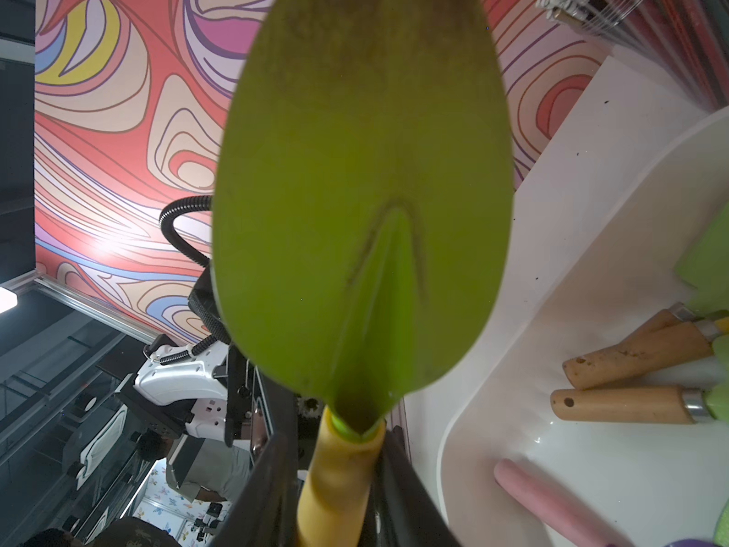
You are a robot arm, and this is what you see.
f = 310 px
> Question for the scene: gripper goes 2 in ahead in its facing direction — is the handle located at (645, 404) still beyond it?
yep
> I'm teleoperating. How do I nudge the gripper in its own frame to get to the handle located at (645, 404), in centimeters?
21.6 cm right; 8.4 cm down; 9.1 cm forward
